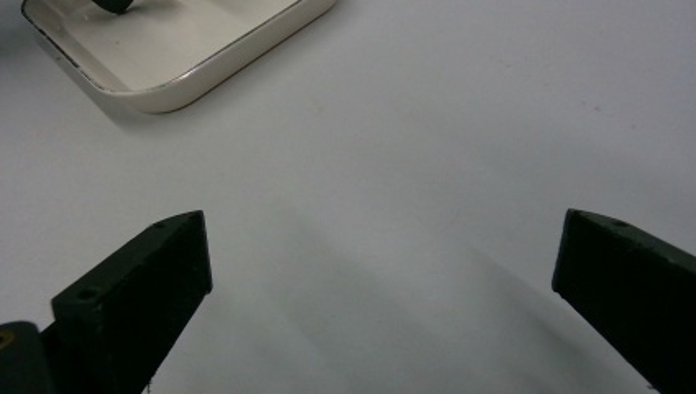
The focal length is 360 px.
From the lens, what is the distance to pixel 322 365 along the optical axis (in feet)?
0.342

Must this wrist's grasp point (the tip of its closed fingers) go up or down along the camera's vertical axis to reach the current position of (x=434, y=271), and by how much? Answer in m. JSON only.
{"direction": "down", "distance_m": 0.018}

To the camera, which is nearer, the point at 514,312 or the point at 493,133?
the point at 514,312

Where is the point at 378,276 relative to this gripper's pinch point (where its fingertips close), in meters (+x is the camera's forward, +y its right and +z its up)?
(0.005, 0.001, -0.020)

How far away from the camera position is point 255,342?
0.109 meters

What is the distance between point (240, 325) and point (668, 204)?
15.0 cm

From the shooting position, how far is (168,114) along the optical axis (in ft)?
0.558

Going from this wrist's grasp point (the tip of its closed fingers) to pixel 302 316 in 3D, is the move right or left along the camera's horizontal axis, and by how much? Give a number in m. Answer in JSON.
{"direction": "left", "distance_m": 0.023}

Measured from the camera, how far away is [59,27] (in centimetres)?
21.6

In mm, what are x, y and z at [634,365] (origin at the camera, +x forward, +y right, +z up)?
(69, 56, -33)

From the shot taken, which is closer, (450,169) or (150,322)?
(150,322)

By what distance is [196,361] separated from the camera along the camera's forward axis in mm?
108

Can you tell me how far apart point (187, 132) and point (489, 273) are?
139 mm

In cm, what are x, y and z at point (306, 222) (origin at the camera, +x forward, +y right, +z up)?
(13.1, -1.5, -0.9)

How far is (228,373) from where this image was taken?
10.5cm

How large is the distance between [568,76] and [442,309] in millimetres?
124

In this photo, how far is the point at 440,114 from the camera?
6.06 inches

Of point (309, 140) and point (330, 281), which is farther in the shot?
point (309, 140)

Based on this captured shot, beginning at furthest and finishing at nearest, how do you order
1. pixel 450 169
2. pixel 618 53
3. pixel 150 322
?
pixel 618 53, pixel 450 169, pixel 150 322

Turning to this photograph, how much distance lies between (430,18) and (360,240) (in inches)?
5.31

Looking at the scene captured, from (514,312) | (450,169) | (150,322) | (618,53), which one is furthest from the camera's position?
(618,53)

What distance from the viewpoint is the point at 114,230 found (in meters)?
0.137

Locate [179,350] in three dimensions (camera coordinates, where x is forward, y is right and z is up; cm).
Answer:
(11.0, -5.2, -4.8)

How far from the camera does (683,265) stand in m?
0.061

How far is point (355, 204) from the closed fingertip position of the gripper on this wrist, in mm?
22

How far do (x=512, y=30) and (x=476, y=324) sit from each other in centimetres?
15.0

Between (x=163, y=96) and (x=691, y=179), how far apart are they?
20.9 centimetres
